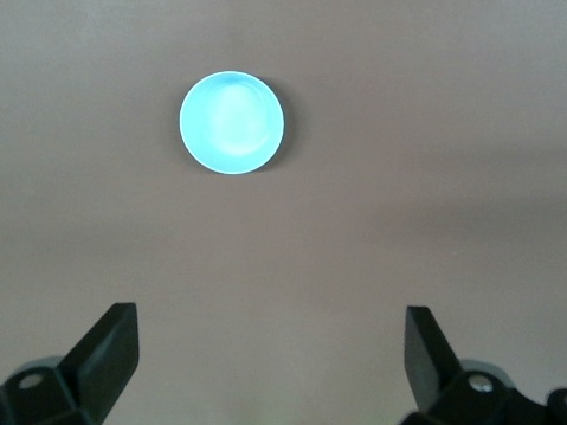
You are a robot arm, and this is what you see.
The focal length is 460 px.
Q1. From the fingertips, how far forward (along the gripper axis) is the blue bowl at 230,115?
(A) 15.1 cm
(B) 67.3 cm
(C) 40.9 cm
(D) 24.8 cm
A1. C

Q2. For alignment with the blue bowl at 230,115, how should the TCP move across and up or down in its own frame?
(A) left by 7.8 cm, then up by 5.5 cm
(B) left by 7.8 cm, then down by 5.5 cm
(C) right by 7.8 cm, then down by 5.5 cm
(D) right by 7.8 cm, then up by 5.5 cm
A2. A

